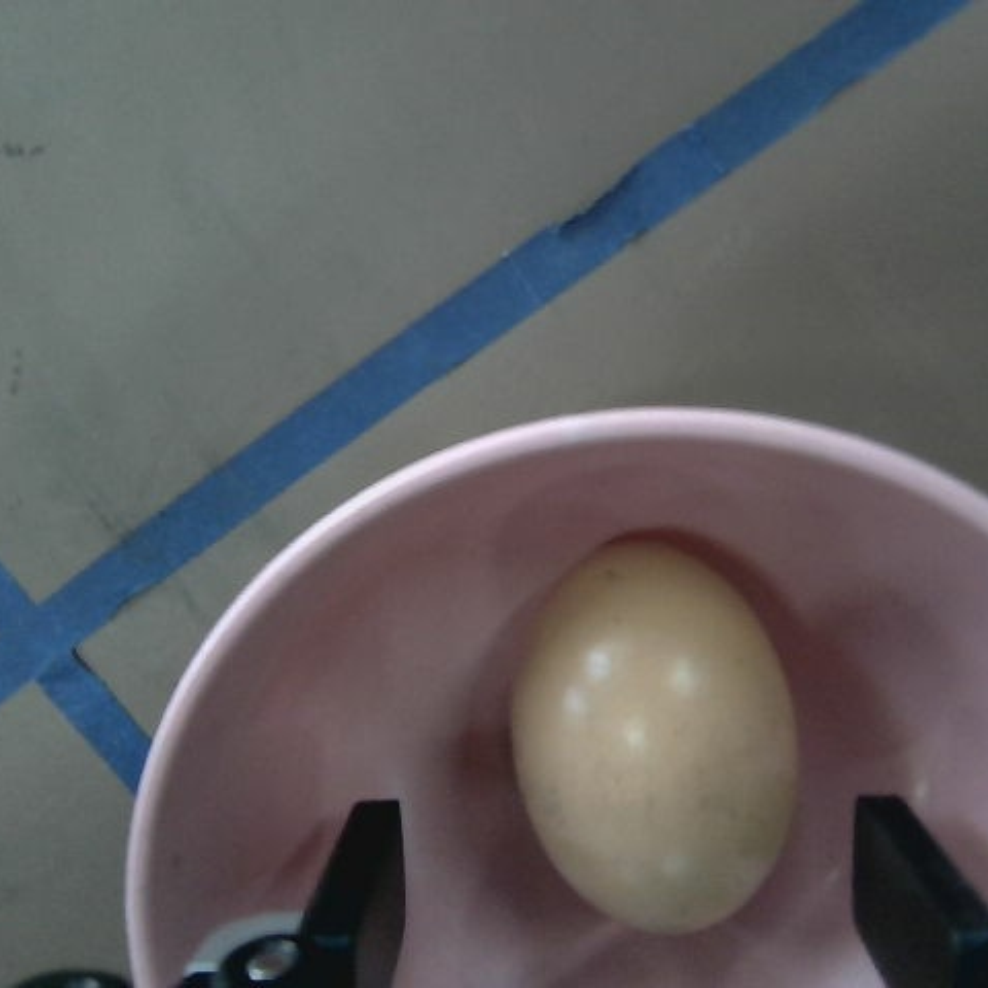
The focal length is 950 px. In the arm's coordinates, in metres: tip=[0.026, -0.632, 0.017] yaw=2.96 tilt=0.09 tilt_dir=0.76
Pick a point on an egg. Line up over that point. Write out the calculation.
Egg: pixel (653, 725)
Going straight down, the gripper lands at: (624, 839)
Gap right in the image ≈ 0.004 m
Gap up in the image ≈ 0.030 m
Image right, in the arm's axes = (cos(yaw), sin(yaw)) = (cos(2.96), sin(2.96)) = (-0.984, 0.181)
Image up, in the arm's axes = (-sin(yaw), cos(yaw)) = (-0.181, -0.984)
Move = gap right × image right + gap up × image up = 0.004 × (-0.984, 0.181) + 0.030 × (-0.181, -0.984) = (-0.009, -0.029) m
New position = tip + move = (0.026, -0.632) + (-0.009, -0.029) = (0.017, -0.661) m
Length of the move = √((-0.009)² + (-0.029)²) = 0.030 m
Lined up before the move (within 0.02 m)? 0.030 ≥ 0.02, so no
